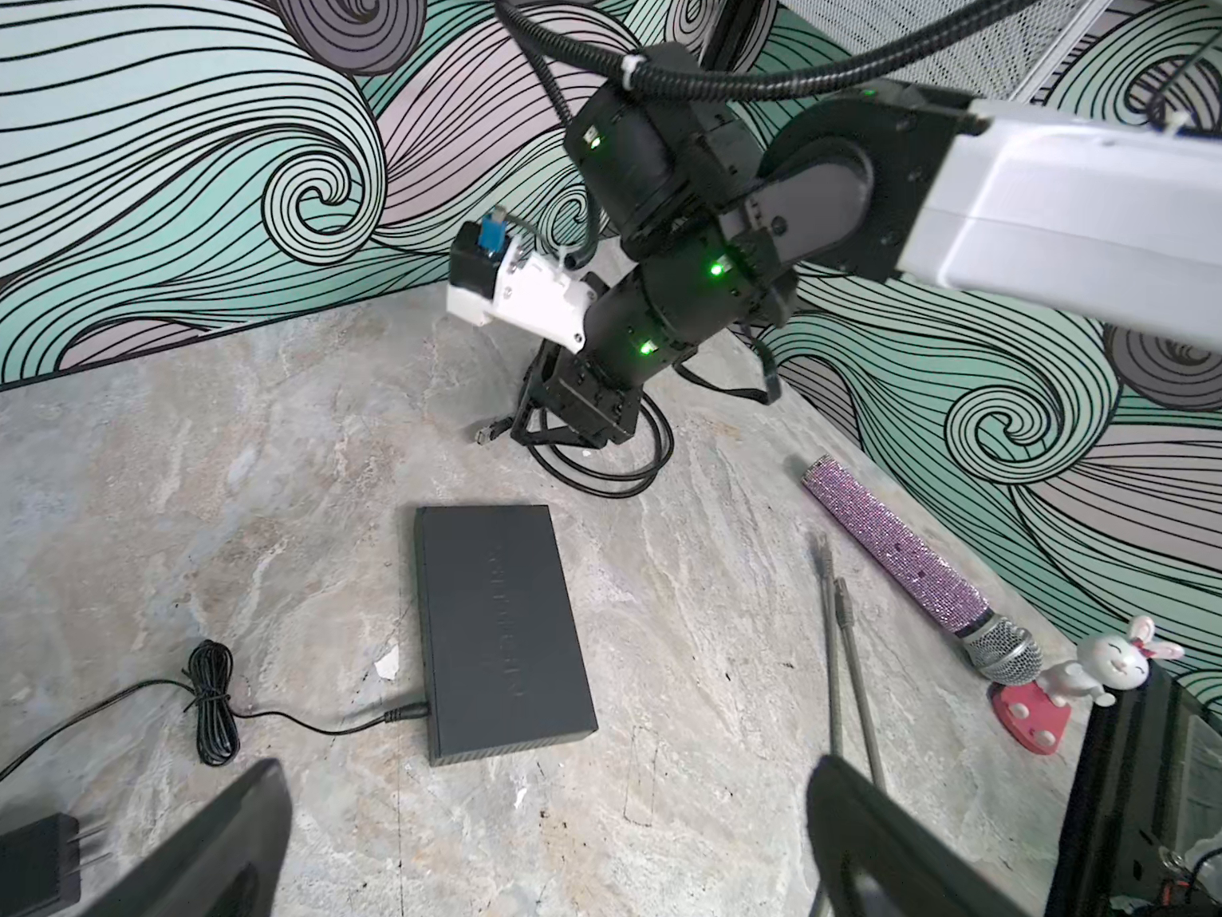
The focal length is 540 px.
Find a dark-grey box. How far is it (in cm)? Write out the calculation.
Position in the image: (508, 688)
Endpoints: (497, 506), (514, 750)
Span in pixels = √((514 − 497)² + (750 − 506)²) = 245 px
Real span ≈ 15.9 cm
Depth = focal length × real span ÷ span in pixels = 540 × 15.9 ÷ 245 = 35.0 cm
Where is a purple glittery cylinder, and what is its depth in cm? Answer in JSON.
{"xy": [939, 588], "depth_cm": 48.6}
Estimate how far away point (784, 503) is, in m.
0.54
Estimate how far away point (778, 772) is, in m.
0.38
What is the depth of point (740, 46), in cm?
63.7
